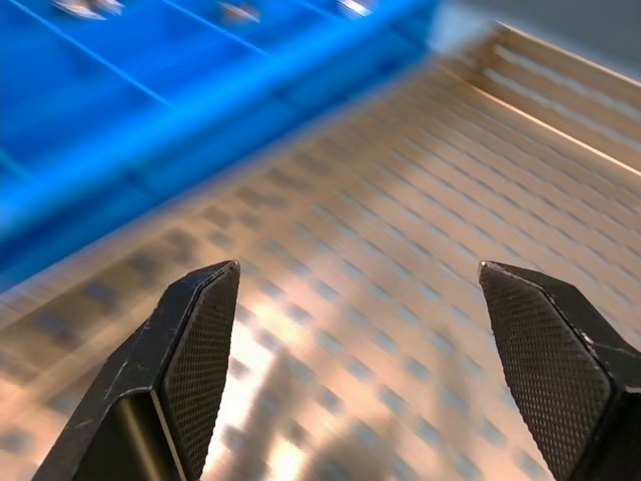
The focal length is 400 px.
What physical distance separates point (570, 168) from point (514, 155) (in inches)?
1.34

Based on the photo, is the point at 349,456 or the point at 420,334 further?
the point at 420,334

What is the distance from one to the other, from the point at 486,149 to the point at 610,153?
0.245ft

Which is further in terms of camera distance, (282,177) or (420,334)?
(282,177)

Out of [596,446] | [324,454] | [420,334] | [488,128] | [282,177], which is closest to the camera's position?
[596,446]

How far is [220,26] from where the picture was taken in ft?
0.83

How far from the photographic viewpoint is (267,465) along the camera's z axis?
125 mm

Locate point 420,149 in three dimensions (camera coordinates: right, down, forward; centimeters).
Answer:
(6.2, -5.2, 22.5)

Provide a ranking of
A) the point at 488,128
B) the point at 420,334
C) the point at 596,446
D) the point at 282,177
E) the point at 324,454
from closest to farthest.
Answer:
the point at 596,446, the point at 324,454, the point at 420,334, the point at 282,177, the point at 488,128

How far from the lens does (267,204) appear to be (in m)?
0.19

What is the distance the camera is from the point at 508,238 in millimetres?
194

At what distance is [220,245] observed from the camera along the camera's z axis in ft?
0.56

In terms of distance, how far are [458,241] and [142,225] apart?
0.14 meters

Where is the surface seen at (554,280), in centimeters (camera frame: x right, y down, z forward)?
(4.9, 0.8, 7.9)

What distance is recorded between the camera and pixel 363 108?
238 millimetres

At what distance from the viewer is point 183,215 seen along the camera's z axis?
175 mm

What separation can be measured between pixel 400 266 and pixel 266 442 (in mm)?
92

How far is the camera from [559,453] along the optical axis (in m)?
0.07

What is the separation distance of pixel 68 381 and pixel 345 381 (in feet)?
0.31

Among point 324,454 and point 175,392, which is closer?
point 175,392

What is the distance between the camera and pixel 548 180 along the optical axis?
22.2 cm

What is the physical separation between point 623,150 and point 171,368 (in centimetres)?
27.2

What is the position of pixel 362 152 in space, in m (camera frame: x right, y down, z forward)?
(0.027, -0.048, 0.217)
